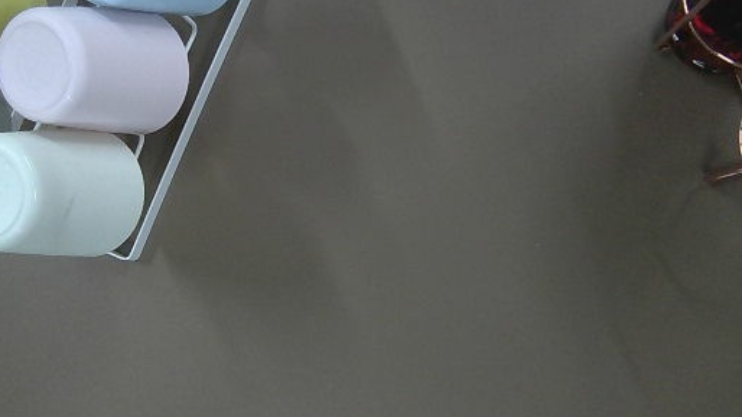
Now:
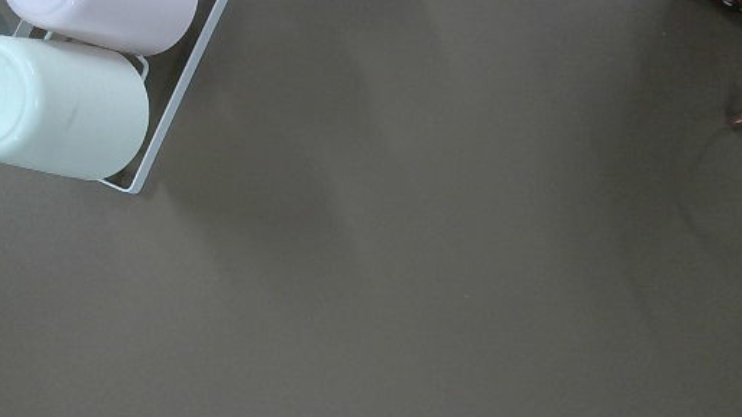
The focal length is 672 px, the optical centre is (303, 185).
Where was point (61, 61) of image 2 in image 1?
[57, 154]
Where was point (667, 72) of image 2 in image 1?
[645, 131]
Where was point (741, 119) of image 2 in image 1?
[718, 176]
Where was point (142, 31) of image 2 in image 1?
[135, 115]
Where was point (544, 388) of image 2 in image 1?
out of view
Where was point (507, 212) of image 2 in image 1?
[495, 272]
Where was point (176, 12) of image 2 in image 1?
[167, 94]
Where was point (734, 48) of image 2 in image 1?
[709, 106]
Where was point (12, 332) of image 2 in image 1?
[18, 399]
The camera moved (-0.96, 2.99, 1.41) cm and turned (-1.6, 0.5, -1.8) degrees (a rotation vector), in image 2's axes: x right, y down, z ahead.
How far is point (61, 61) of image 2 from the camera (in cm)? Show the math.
Same point in image 1: (57, 154)
Lens distortion: small
Corrected for the turn = (57, 154) rotated by (1.6, -0.5, 1.8) degrees = (51, 127)
Shift in y = 127 - 61 = 66 px
Pixels from centre = 127 - 185 = -58 px
Depth = (focal length × move down - pixels from centre × move ahead) / shift = (672 × 2.99 - (-58) × 1.41) / 66 = (2009.28 - (-81.78)) / 66 = 2091.06 / 66 = 31.7 cm
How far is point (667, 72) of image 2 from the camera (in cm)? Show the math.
Same point in image 1: (645, 131)
Lens distortion: small
Corrected for the turn = (645, 131) rotated by (1.6, -0.5, 1.8) degrees = (640, 123)
Shift in y = 123 - 72 = 51 px
Pixels from centre = 123 - 185 = -62 px
Depth = (focal length × move down - pixels from centre × move ahead) / shift = (672 × 2.99 - (-62) × 1.41) / 51 = (2009.28 - (-87.42)) / 51 = 2096.7 / 51 = 41.1 cm
